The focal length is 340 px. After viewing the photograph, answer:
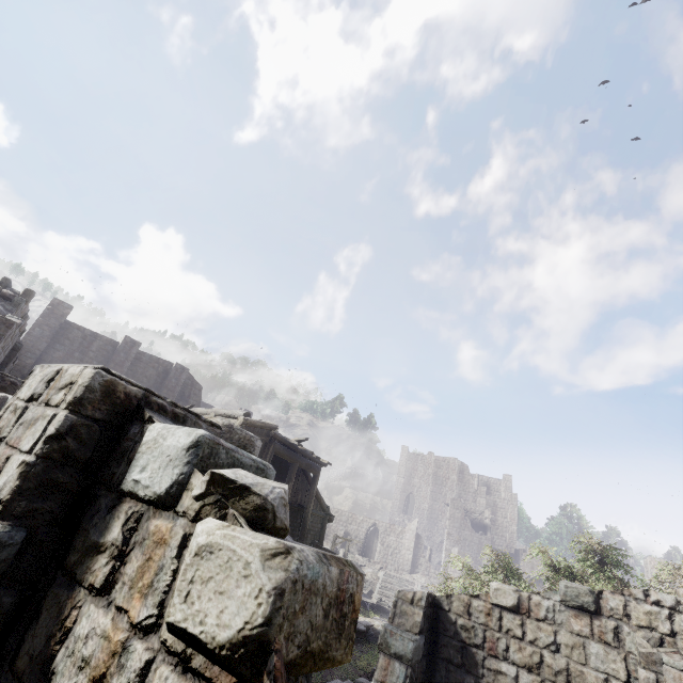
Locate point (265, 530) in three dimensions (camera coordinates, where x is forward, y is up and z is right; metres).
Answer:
(1.78, -0.99, -0.40)

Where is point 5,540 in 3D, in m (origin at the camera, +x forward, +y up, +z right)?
(1.99, -1.16, -1.96)

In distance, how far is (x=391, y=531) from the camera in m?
42.7

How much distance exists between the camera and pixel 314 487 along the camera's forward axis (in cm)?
2005

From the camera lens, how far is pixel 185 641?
1451 millimetres

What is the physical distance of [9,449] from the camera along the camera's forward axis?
8.00ft

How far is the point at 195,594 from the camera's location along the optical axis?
1.51 metres

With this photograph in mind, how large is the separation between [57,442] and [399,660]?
28.3 feet

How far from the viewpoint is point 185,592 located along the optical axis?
5.06 ft

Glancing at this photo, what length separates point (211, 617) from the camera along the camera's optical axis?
4.67 feet

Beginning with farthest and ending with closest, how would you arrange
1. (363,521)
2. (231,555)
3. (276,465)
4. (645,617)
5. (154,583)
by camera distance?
(363,521)
(276,465)
(645,617)
(154,583)
(231,555)

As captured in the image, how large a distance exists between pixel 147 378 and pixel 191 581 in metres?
29.9

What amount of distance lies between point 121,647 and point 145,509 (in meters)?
0.62

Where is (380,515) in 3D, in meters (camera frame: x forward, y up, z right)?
(79.38, -40.56, 9.05)

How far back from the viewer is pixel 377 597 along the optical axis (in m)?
30.9

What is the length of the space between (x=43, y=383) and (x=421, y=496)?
67414 millimetres

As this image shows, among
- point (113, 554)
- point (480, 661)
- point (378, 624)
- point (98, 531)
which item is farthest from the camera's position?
point (378, 624)

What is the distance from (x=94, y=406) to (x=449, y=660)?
9.92 meters

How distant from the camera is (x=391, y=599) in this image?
112 ft

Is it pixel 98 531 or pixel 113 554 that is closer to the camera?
pixel 113 554

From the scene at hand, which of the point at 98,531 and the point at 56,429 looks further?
the point at 56,429

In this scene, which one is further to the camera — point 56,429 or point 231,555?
point 56,429

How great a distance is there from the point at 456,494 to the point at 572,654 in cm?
5966
